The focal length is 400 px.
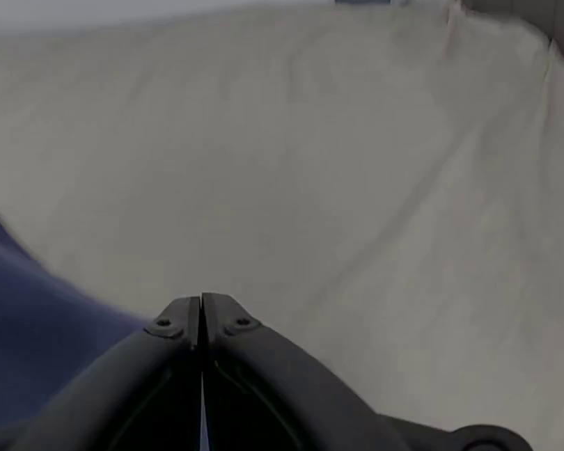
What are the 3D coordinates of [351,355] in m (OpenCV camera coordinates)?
(0.050, 0.092, 0.272)

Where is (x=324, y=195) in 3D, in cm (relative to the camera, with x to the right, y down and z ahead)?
(4.2, -2.8, 38.6)

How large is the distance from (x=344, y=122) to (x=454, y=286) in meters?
0.254

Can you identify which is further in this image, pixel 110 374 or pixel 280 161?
pixel 280 161

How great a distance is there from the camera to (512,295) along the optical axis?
0.963ft

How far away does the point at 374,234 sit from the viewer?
349 mm

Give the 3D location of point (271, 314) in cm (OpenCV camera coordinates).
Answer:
(-0.6, 6.7, 29.6)

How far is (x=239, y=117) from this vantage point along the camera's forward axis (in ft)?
1.607

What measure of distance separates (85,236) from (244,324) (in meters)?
0.301

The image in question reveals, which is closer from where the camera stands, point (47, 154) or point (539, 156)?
point (539, 156)

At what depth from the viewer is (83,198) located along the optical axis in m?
0.377

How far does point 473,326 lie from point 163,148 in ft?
1.205

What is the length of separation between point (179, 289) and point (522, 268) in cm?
28.6

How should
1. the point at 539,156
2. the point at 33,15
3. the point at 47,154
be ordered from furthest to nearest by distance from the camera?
the point at 33,15, the point at 47,154, the point at 539,156

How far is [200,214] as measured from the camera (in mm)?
367

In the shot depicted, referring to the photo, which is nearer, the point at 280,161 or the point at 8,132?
the point at 280,161

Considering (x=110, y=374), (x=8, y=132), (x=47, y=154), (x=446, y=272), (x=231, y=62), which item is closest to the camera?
(x=110, y=374)

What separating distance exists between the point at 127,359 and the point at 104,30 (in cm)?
104.2

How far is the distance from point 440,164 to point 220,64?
41.6 cm

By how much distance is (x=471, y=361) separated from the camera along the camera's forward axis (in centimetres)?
26.1

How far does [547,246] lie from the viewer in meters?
0.322

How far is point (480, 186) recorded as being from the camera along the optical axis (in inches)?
15.00

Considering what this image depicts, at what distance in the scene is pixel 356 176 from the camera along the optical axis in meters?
0.404
